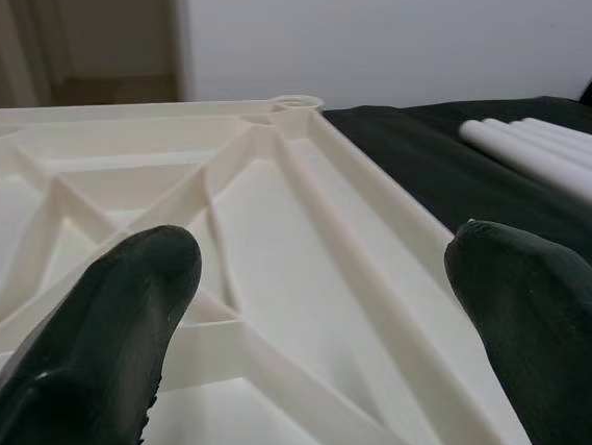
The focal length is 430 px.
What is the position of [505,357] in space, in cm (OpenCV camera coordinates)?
(3.9, 2.5, 8.0)

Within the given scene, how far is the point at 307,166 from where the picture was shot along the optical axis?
0.356 meters

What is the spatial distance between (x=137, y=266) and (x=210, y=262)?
161 mm

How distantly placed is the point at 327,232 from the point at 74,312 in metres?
0.215

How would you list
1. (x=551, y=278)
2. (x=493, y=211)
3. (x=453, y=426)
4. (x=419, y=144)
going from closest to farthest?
(x=551, y=278) → (x=453, y=426) → (x=493, y=211) → (x=419, y=144)

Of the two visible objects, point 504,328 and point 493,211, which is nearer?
point 504,328

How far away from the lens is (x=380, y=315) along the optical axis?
201 mm

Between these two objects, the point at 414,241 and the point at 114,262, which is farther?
the point at 414,241

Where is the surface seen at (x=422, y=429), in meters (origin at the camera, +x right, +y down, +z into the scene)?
(0.044, 0.071, 0.146)

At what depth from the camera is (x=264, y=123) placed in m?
0.419

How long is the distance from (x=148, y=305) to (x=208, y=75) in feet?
1.680

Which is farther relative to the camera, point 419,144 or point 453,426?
point 419,144

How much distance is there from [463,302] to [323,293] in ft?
0.417

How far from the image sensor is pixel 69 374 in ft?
0.183

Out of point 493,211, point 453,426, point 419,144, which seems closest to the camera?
point 453,426

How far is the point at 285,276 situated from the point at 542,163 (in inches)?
11.29

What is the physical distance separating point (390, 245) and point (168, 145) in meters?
0.237

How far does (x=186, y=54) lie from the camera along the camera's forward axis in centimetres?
52.2

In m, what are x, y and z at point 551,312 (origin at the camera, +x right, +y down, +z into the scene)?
(0.040, 0.014, 0.067)

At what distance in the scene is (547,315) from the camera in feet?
0.222

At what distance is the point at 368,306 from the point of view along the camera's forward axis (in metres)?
0.207

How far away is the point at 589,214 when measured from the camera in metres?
0.317

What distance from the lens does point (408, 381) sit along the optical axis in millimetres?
166
